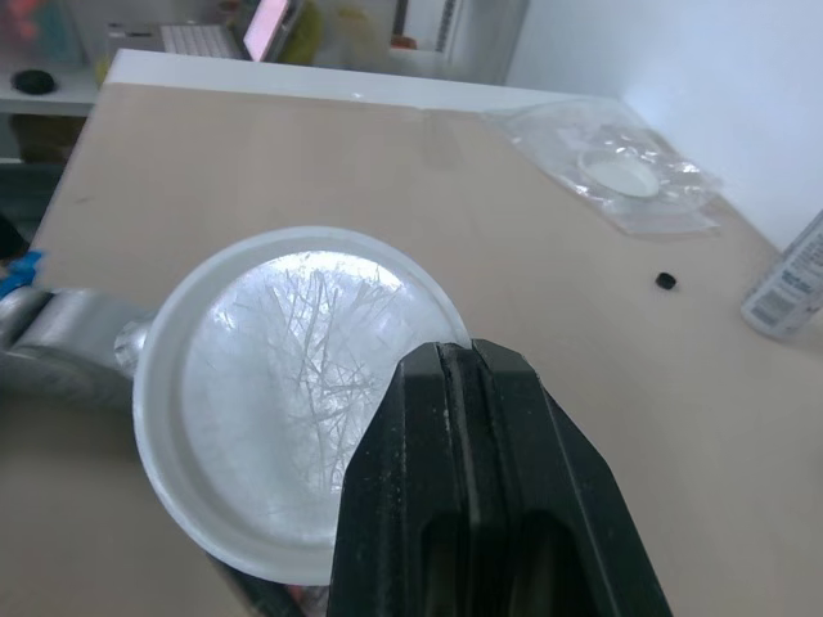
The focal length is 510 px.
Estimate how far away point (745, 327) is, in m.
0.48
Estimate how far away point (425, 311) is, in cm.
10.8
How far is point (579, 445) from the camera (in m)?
0.07
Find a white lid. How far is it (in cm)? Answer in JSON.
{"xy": [275, 347], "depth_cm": 11.3}
